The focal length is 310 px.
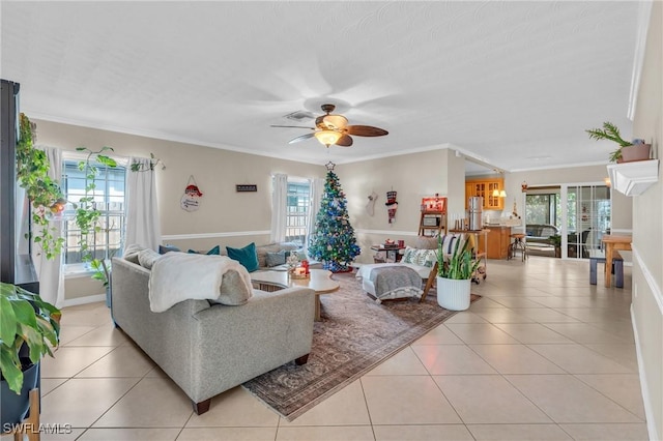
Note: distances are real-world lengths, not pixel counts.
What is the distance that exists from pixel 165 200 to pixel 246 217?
1485 millimetres

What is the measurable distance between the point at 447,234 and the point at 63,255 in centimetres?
602

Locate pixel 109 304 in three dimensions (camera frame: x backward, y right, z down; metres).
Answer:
(-3.96, -2.86, 1.09)

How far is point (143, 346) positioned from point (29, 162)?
1783mm

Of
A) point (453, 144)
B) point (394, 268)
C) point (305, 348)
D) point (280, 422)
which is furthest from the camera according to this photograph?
point (453, 144)

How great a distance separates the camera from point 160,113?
12.9ft

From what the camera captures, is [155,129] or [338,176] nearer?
[155,129]

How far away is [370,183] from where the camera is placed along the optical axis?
6.99m

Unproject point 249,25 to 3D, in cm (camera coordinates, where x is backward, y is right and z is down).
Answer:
(-212, -57, -134)

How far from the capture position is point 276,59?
2.56 meters

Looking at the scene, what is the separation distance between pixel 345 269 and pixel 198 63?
480 centimetres

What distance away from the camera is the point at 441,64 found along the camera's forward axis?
8.71ft

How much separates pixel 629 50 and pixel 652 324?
6.80 ft

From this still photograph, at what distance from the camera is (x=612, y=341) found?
3.05 meters

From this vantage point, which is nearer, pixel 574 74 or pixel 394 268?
pixel 574 74

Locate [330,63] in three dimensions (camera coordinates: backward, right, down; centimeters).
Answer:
(-261, 0, -133)

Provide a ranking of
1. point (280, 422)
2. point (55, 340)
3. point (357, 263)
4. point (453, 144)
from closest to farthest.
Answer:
point (55, 340)
point (280, 422)
point (453, 144)
point (357, 263)

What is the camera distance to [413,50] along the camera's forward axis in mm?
2422

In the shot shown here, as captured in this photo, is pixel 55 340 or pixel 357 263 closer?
pixel 55 340

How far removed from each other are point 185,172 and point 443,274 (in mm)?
4439

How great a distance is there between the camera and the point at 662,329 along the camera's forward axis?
1535 millimetres

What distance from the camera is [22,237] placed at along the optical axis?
2.96 m

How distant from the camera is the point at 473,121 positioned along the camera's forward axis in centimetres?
428
